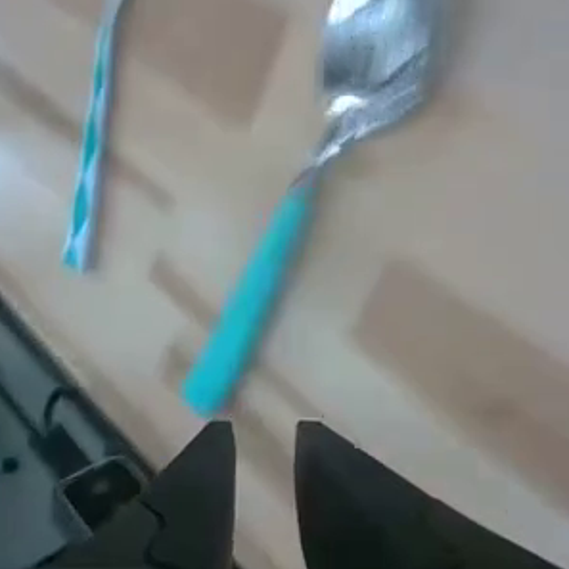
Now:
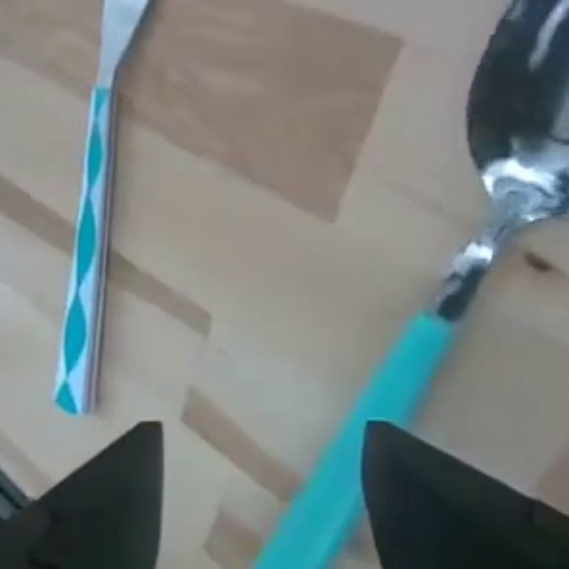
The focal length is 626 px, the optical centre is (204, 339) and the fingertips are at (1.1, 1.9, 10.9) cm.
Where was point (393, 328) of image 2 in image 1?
[275, 208]
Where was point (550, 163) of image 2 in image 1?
[365, 101]
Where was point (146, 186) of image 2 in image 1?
[134, 100]
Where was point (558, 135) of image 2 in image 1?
[368, 84]
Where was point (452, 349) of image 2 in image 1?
[308, 223]
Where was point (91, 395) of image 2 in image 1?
[89, 255]
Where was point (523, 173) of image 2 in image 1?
[350, 106]
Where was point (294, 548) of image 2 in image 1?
[212, 367]
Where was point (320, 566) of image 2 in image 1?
[230, 379]
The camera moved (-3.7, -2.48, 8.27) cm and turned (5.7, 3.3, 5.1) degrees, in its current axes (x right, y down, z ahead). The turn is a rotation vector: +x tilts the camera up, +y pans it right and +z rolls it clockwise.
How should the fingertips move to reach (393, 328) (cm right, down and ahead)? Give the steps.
Match in image 1: (275, 208)
Lens distortion: small
Without the rotation = (275, 208) rotated by (-5.7, -3.3, -5.1) degrees = (229, 268)
Parallax in x = 229 − 393 = -164 px
Pixels from centre = 229 − 204 = 25 px
Depth = (focal length × move right − pixels from centre × move ahead) ÷ parallax = (626 × (-3.7) − 25 × 8.27) ÷ (-164) = (-2316.2 − 206.75) ÷ (-164) = -2522.95 ÷ (-164) = 15.4 cm
Right of the camera = (x − centre x) × depth ÷ focal length = (393 − 204) × 15.4 ÷ 626 = 4.6 cm
Down from the camera = (y − centre y) × depth ÷ focal length = (328 − 339) × 15.4 ÷ 626 = -0.3 cm
Offset = (right, down, depth) − fingertips = (4.6, -0.3, 15.4) − (1.1, 1.9, 10.9) = (3.5, -2.2, 4.5) cm
Would the fingertips close on that exact spot? no
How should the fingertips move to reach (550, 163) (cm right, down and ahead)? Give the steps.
Match in image 1: (365, 101)
Lens distortion: small
Without the rotation = (365, 101) rotated by (-5.7, -3.3, -5.1) degrees = (305, 161)
Parallax in x = 305 − 550 = -245 px
Pixels from centre = 305 − 204 = 101 px
Depth = (focal length × move right − pixels from centre × move ahead) ÷ parallax = (626 × (-3.7) − 101 × 8.27) ÷ (-245) = (-2316.2 − 835.27) ÷ (-245) = -3151.47 ÷ (-245) = 12.9 cm
Right of the camera = (x − centre x) × depth ÷ focal length = (550 − 204) × 12.9 ÷ 626 = 7.1 cm
Down from the camera = (y − centre y) × depth ÷ focal length = (163 − 339) × 12.9 ÷ 626 = -3.6 cm
Offset = (right, down, depth) − fingertips = (7.1, -3.6, 12.9) − (1.1, 1.9, 10.9) = (6.0, -5.5, 2.0) cm
Would the fingertips close on that exact spot? no
